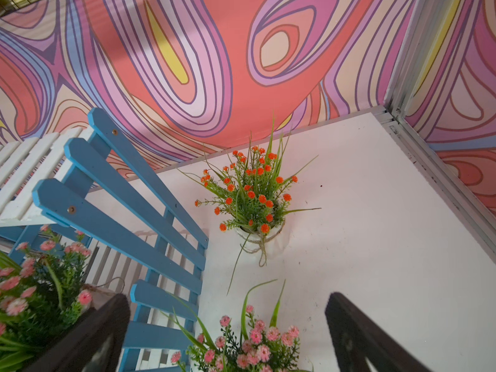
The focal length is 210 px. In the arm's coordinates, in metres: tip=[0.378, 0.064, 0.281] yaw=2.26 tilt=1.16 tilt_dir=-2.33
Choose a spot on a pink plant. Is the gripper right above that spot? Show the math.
Pink plant: pixel (19, 305)
Going straight down, the gripper lands at: (265, 334)
Error right in the picture ≈ -0.207 m
Error up in the picture ≈ 0.016 m
Picture right, in the arm's axes = (cos(yaw), sin(yaw)) = (cos(2.26), sin(2.26)) = (-0.636, 0.772)
Picture up, in the arm's axes = (-sin(yaw), cos(yaw)) = (-0.772, -0.636)
Move = error right × picture right + error up × picture up = -0.207 × (-0.636, 0.772) + 0.016 × (-0.772, -0.636) = (0.119, -0.170) m
Goal = tip + move = (0.378, 0.064) + (0.119, -0.170) = (0.497, -0.106) m
Distance to move = √(0.119² + (-0.170)²) = 0.208 m
Lined up (within 0.02 m)? 0.208 ≥ 0.02, so no
